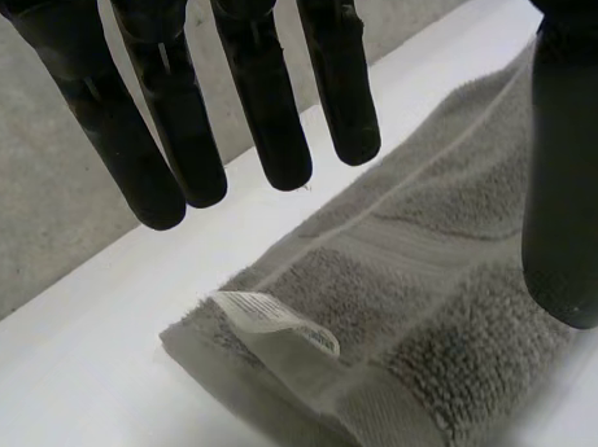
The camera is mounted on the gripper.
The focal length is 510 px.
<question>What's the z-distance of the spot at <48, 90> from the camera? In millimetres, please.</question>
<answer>562 millimetres</answer>
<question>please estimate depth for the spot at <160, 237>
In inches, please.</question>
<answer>21.6 inches</answer>
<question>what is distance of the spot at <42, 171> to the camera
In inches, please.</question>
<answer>22.1 inches</answer>
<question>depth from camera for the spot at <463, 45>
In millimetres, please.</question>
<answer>698 millimetres</answer>
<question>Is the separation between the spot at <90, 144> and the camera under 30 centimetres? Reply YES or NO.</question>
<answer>NO</answer>
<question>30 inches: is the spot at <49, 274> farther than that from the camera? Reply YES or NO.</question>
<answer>NO</answer>
